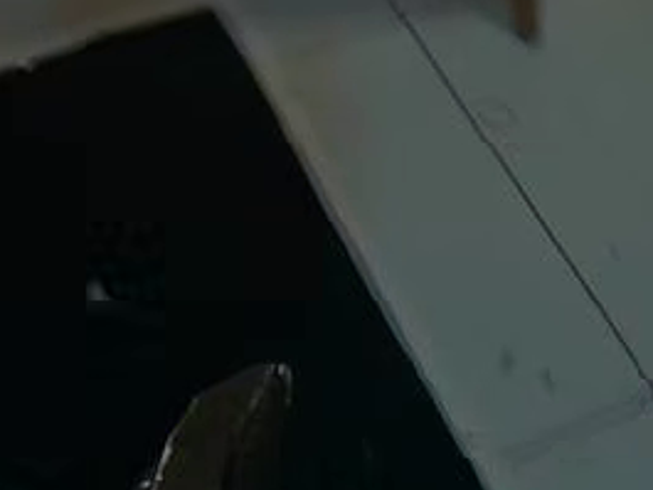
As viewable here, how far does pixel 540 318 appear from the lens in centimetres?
90.8

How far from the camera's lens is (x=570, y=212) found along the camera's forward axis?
974 millimetres

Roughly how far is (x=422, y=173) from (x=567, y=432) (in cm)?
31.1

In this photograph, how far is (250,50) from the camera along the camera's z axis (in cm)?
114.7

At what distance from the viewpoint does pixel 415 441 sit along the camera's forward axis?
0.85m

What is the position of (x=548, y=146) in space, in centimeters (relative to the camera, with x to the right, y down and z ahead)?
(23.1, -10.2, 102.8)

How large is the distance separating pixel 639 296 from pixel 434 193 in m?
0.23

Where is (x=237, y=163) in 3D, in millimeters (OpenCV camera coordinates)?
(-89, -83, 1043)

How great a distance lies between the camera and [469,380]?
878mm

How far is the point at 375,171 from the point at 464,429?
0.30 metres

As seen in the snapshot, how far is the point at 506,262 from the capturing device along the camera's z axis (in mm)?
947

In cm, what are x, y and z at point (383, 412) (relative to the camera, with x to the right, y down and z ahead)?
(5.0, 14.5, 86.5)

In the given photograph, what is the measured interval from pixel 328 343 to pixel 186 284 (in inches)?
5.93

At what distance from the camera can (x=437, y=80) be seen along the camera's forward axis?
1096 millimetres

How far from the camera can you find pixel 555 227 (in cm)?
96.6

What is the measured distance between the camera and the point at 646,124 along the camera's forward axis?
1.03 metres
